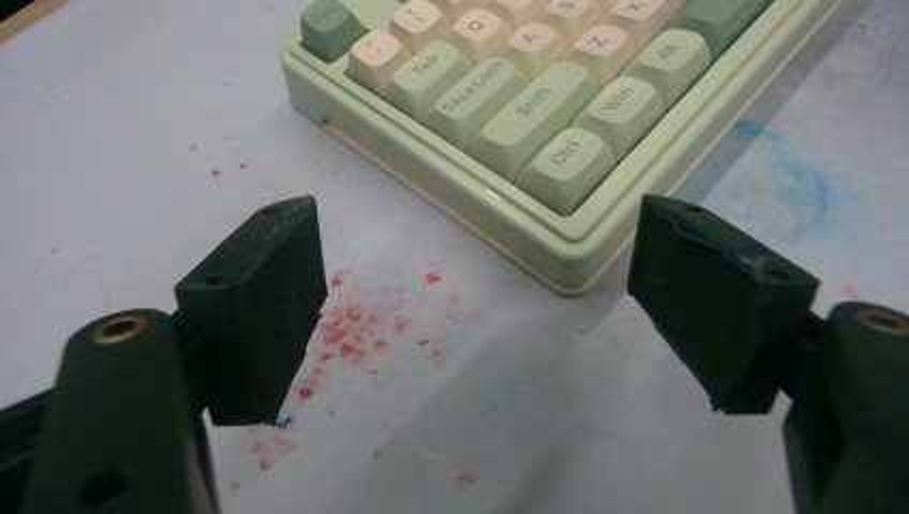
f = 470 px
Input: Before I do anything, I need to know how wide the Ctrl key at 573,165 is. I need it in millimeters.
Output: 22
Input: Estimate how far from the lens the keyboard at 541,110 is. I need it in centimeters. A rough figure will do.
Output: 13
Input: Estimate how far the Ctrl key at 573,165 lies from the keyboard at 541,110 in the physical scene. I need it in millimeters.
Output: 22
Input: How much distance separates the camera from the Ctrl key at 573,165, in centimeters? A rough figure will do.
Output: 12
